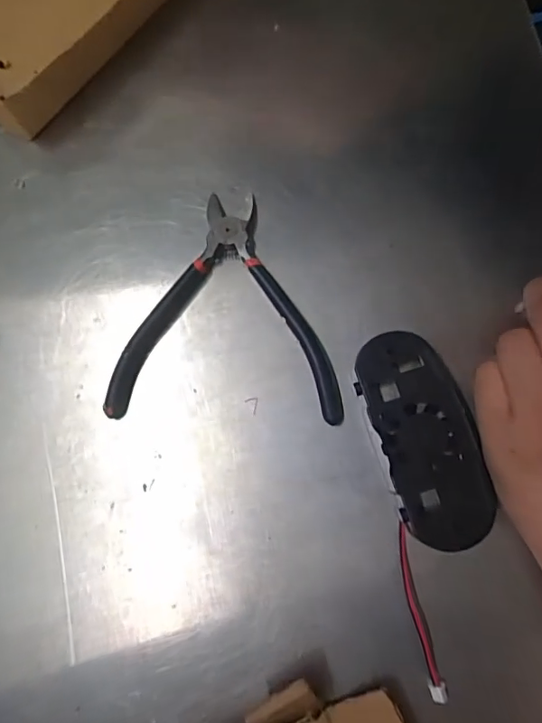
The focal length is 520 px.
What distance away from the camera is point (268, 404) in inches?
11.56

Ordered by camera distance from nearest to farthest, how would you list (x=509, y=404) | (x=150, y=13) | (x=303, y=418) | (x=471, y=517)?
(x=509, y=404) < (x=471, y=517) < (x=303, y=418) < (x=150, y=13)

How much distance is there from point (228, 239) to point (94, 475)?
158 millimetres

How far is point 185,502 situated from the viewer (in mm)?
289

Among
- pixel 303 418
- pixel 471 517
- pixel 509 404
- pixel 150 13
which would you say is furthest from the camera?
pixel 150 13

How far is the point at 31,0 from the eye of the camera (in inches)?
14.31

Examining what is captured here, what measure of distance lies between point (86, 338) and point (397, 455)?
19.3 centimetres

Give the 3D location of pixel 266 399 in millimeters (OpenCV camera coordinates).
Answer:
(-3, 21, 294)

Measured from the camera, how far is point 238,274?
0.312 m

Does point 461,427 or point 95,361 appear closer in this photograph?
point 461,427

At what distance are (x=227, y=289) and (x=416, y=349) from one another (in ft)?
0.379

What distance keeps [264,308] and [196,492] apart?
112 millimetres

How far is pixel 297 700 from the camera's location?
240mm

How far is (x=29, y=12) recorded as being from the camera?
1.187ft

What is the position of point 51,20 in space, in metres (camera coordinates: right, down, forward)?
(-0.152, -0.236, 0.357)

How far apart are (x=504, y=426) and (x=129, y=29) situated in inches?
13.13

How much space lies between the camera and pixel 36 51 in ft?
1.155

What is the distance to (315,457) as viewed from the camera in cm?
29.1

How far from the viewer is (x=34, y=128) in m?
0.332

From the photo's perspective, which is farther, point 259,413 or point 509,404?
point 259,413

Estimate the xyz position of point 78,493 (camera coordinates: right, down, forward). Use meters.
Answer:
(-0.109, 0.075, 0.293)

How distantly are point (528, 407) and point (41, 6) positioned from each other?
1.334 feet
